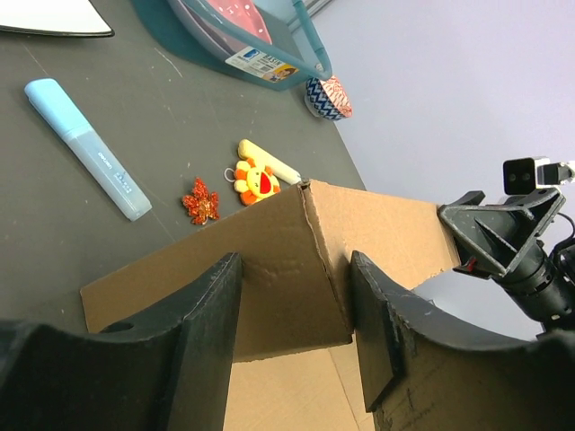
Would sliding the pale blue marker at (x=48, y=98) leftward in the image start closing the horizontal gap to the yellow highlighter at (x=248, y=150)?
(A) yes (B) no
B
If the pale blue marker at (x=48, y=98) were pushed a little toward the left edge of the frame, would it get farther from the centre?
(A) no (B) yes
B
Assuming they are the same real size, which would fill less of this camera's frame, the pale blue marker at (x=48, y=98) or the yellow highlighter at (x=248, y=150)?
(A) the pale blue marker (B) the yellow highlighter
B
